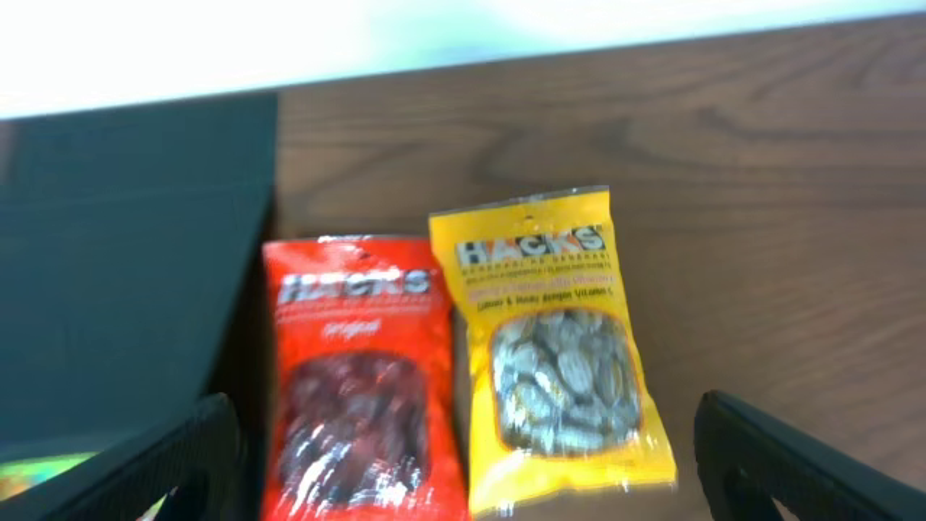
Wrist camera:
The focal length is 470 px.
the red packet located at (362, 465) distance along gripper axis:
10 centimetres.
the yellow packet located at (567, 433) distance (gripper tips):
17 centimetres.
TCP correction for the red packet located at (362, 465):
5 centimetres left, 12 centimetres down.
